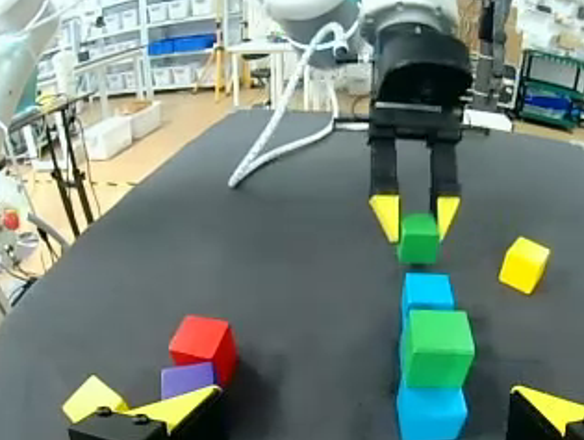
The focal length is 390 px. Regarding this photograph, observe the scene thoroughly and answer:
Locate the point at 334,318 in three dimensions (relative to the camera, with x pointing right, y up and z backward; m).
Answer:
(0.029, -0.069, -0.267)

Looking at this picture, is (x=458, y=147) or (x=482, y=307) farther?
(x=458, y=147)

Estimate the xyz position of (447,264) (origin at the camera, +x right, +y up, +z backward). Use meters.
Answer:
(0.131, -0.037, -0.311)

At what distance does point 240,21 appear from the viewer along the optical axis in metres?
4.130

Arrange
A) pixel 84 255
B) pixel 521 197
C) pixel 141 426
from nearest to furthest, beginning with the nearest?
pixel 141 426
pixel 84 255
pixel 521 197

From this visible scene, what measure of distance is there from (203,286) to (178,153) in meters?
0.314

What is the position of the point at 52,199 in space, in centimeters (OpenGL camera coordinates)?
(-167.2, 17.4, -234.5)

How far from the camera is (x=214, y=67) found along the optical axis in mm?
4330

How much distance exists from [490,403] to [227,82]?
4.466m

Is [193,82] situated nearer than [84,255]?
No

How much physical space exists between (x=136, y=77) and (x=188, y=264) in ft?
14.479

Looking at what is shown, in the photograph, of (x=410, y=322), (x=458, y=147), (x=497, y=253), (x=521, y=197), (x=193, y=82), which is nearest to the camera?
(x=410, y=322)

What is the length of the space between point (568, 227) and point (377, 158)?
0.771 ft

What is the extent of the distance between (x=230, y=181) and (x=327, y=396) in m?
0.299

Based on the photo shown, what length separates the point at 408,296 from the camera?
0.787ft

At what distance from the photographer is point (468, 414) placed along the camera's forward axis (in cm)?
18.8

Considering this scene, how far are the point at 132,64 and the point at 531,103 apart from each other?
465.2 cm

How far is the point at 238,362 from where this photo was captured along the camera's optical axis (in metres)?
0.239

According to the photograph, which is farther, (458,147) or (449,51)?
(458,147)

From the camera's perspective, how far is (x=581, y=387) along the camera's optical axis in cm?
18.6

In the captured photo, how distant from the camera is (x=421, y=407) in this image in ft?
0.552

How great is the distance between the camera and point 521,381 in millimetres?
201

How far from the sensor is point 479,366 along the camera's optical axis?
21.7cm
